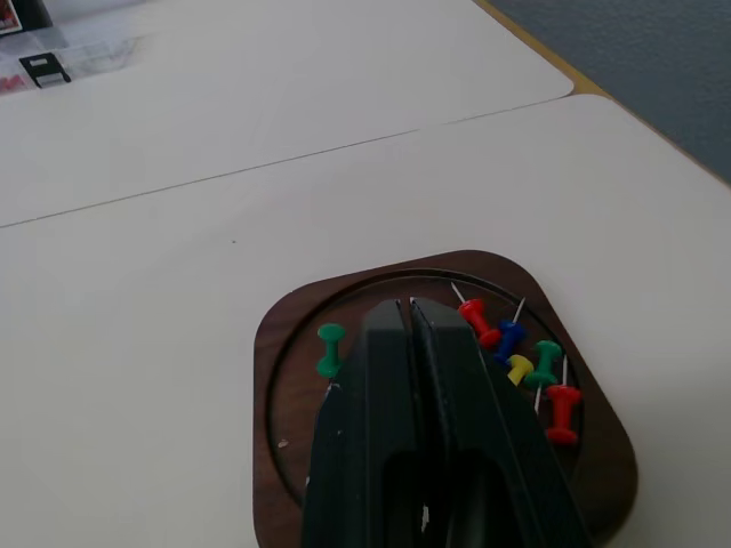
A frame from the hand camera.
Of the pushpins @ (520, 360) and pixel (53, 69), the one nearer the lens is the pushpins @ (520, 360).
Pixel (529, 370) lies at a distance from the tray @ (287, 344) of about 8.0 centimetres.
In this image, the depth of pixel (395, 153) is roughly 24.0 centimetres.
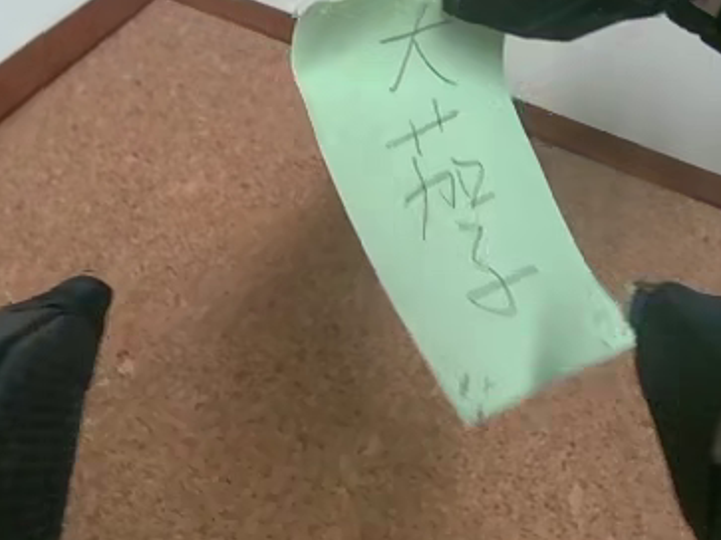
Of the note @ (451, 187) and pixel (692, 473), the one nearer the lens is pixel (692, 473).
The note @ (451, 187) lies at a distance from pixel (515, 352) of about 3.0 centimetres.
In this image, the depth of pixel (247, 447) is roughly 17.4 centimetres.
